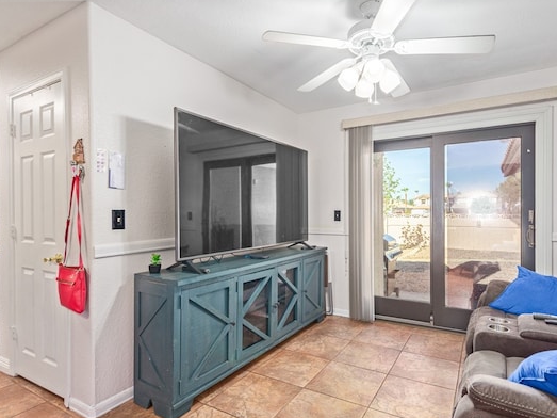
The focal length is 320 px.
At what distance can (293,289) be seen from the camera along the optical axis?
3.00 metres

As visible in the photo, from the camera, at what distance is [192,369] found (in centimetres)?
201

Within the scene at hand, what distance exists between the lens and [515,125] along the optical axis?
2811 millimetres

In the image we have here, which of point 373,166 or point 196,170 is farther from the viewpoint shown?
point 373,166

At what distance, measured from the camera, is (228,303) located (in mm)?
2263

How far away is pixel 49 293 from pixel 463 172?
11.9ft

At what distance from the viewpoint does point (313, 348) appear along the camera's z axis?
2.84m

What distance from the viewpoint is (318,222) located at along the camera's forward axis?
12.7 feet

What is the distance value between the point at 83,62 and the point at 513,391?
269 centimetres

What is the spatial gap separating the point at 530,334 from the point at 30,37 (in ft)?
12.1

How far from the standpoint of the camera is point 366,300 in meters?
3.47

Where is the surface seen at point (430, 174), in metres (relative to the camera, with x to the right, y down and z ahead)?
(1.62, -0.37, 3.23)

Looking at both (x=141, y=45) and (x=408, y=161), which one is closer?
(x=141, y=45)

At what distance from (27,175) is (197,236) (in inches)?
51.9

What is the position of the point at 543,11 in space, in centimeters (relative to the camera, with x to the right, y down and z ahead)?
(169, -125, 189)

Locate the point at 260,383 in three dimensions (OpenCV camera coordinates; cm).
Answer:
(-12, 126, 228)

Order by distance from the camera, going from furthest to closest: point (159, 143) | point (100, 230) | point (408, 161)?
point (408, 161), point (159, 143), point (100, 230)

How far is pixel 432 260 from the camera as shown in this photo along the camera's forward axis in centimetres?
322

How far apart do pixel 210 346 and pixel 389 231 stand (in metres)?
2.29

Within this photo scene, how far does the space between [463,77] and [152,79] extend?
272cm

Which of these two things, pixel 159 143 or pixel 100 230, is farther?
pixel 159 143

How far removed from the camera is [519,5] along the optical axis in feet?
6.08

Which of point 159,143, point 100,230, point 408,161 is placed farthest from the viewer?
point 408,161
